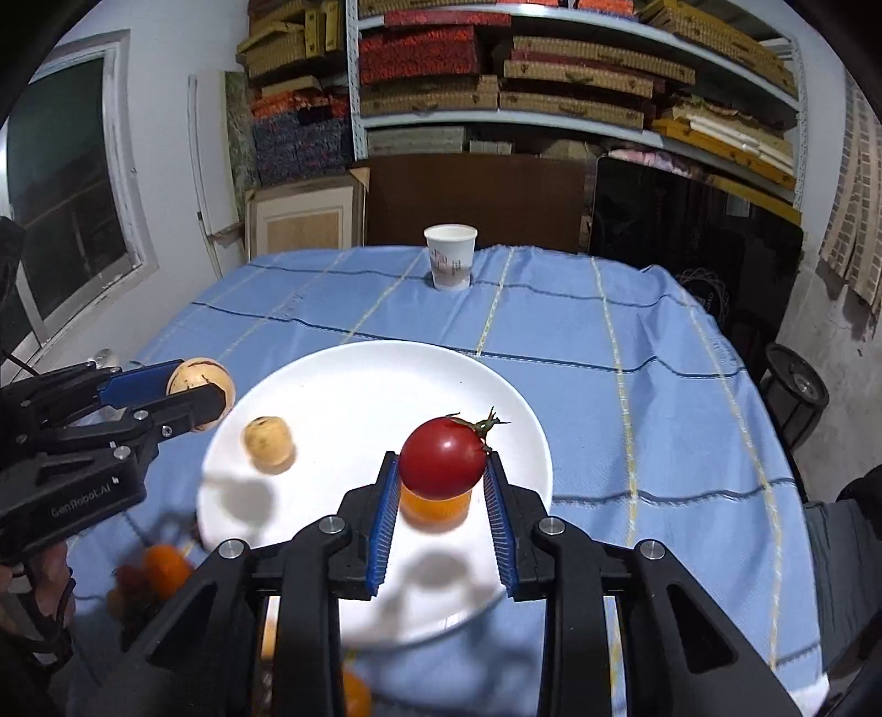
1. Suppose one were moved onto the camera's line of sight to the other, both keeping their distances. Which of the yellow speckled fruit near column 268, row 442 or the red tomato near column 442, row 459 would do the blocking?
the red tomato
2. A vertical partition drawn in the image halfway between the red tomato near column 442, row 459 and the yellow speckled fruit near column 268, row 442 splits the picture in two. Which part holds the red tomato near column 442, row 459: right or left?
right
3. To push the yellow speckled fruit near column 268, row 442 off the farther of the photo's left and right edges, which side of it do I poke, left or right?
left
